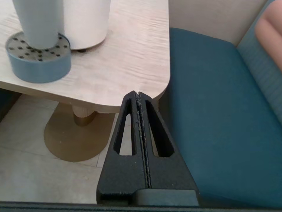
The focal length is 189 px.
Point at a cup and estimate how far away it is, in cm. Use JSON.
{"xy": [37, 21], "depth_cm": 31.5}
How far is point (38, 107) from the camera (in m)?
1.189
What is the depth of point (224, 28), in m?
1.316
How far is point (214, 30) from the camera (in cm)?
134.2
